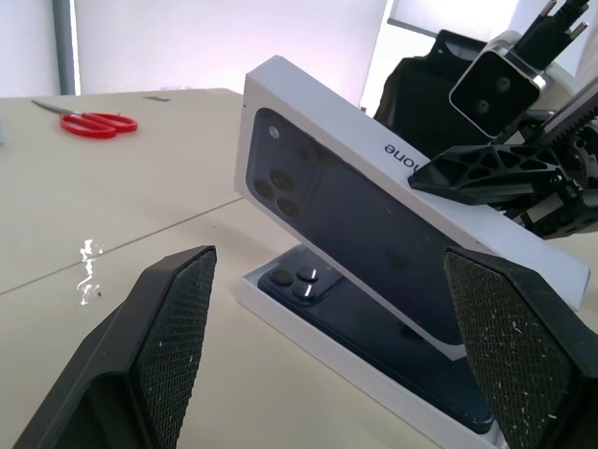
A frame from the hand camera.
What is the distance between the camera and point (x=188, y=223)? Tell me briefly.
Answer:
About 33.8 cm from the camera.
Give me the direct distance from point (x=470, y=326) to point (x=331, y=156). Tell me briefly.
Answer:
roughly 10.4 cm
what is the distance from camera to point (x=461, y=173) minus the distance to point (x=470, y=326)
Tell me briefly.
Answer:
Estimated 7.1 cm.
Hey, which is nearer the camera, point (x=59, y=116) or point (x=533, y=421)? Tell me briefly.
Answer:
Point (x=533, y=421) is nearer.
Point (x=331, y=156): more than 31 cm from the lens or not? (Y/N)
Answer:
N
I want to know how far point (x=533, y=157) is from the camera. Tell me briefly.
Answer:
Approximately 16.8 cm.
How much distance lies between point (x=461, y=173) and point (x=533, y=157), point to point? Tell me briefly.
Answer:
The distance is about 3.9 cm.
